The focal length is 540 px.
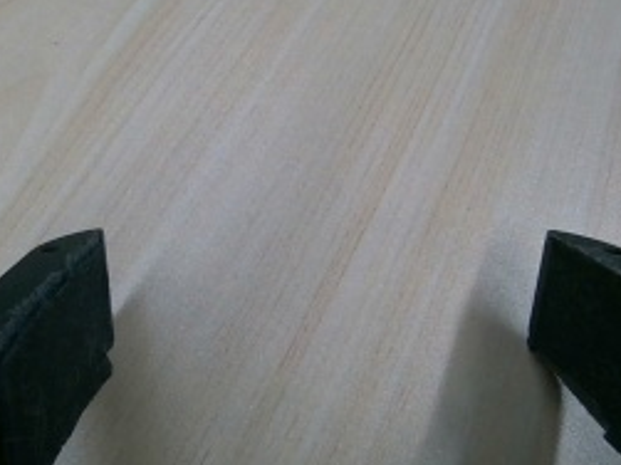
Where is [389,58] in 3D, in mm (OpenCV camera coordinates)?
(20, -45, 141)

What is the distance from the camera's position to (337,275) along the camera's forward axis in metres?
0.112

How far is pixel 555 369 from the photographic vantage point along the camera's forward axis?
100 mm

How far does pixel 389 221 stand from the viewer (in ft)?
0.388

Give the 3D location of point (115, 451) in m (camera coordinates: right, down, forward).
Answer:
(-0.035, 0.039, 0.093)

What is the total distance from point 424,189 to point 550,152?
3.3 centimetres

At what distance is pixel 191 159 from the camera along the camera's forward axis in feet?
0.402

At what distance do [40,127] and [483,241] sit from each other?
0.105 meters

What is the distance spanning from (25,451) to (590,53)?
155mm

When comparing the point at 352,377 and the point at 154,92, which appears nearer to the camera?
the point at 352,377

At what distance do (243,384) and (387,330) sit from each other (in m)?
0.030

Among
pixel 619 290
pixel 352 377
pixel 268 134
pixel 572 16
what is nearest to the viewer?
pixel 619 290

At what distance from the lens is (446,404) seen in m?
0.101

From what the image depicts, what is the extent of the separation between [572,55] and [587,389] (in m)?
0.098

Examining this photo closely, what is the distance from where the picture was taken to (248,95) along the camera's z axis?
13.2 cm

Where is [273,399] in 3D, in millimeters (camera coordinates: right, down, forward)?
(-7, 31, 99)

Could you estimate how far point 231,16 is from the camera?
144 mm

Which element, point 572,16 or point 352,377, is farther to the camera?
point 572,16

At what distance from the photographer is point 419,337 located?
0.107m

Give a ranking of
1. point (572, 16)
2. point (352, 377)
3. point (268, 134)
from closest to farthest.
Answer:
point (352, 377)
point (268, 134)
point (572, 16)

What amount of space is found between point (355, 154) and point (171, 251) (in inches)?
1.86

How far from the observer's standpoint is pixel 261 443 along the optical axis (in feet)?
0.314

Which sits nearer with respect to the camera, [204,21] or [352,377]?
[352,377]
